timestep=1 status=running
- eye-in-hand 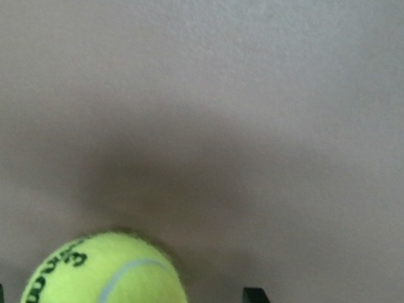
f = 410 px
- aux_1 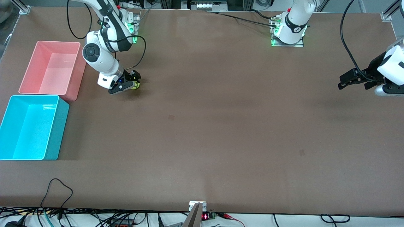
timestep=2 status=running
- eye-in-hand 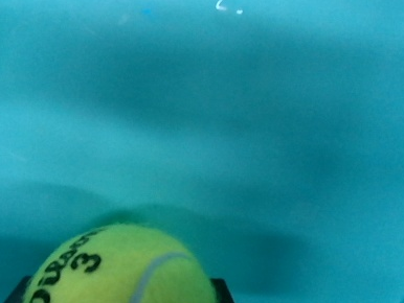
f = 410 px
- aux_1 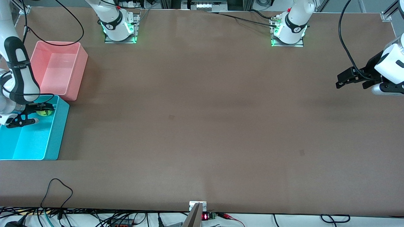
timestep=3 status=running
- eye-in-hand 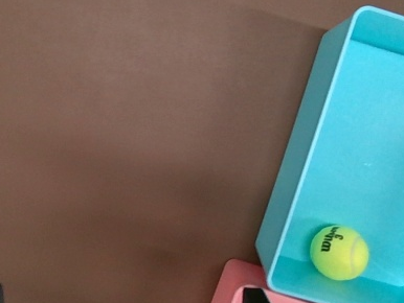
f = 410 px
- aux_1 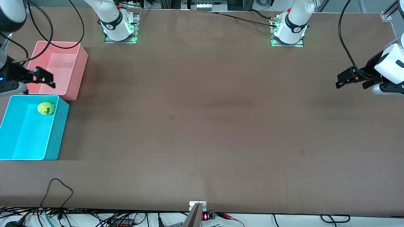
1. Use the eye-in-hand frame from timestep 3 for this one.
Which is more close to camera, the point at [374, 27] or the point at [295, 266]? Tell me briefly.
The closer one is the point at [374, 27].
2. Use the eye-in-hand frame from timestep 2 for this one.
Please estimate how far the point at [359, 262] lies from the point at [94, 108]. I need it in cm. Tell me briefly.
~12.7 cm
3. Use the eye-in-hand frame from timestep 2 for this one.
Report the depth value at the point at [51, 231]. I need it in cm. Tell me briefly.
Close to 16.1 cm.
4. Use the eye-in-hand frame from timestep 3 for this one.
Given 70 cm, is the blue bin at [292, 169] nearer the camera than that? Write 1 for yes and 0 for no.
1
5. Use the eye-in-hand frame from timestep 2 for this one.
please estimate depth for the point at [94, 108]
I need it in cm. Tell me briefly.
Roughly 14.2 cm from the viewpoint.
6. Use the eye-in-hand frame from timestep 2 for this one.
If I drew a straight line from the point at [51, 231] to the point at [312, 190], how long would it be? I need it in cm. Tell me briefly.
10.6 cm or so.
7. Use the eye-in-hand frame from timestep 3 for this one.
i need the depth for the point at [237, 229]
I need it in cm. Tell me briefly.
Approximately 55.4 cm.
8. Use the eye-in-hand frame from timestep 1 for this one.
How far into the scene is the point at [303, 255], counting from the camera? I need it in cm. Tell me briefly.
18.8 cm from the camera.
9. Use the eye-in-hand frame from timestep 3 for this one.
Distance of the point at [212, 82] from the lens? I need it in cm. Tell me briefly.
I'd say 52.2 cm.
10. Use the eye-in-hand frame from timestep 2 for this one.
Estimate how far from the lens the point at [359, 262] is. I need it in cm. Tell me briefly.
17.9 cm from the camera.
